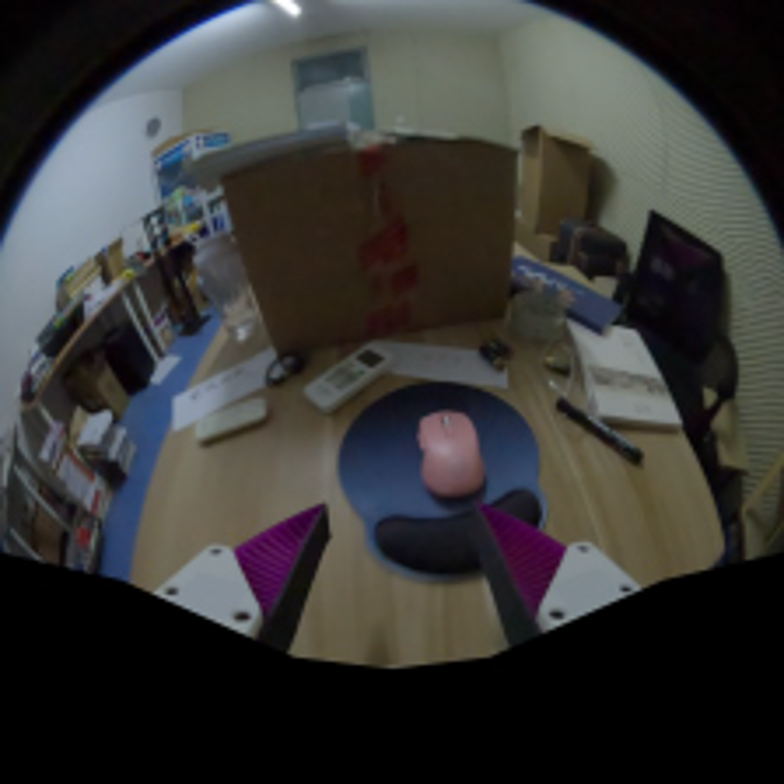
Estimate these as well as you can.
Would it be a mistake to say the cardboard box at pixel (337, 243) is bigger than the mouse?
no

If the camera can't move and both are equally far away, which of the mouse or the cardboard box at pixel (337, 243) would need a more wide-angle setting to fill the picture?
the cardboard box

